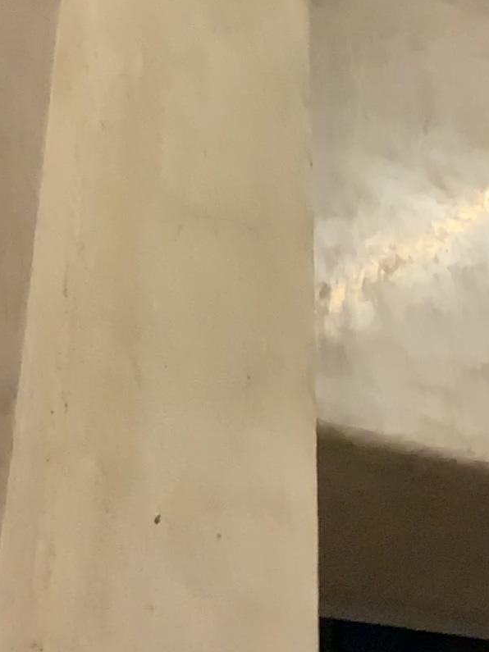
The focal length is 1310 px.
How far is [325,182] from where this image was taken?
302 centimetres

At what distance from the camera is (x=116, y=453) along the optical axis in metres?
2.27

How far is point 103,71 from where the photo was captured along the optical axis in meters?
2.64

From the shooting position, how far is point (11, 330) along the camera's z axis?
7.86 feet

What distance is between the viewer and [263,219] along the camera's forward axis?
2.66 meters

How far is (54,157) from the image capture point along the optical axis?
2557 mm

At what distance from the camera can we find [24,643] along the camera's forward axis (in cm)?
210

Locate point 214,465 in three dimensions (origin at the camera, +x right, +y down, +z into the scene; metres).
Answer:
(-0.05, 0.25, 2.38)

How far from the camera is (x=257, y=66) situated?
9.24 feet

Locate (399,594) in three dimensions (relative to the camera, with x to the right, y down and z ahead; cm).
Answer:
(39, 67, 334)

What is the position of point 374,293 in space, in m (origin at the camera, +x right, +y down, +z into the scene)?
(0.30, -0.08, 2.99)

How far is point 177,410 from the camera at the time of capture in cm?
239
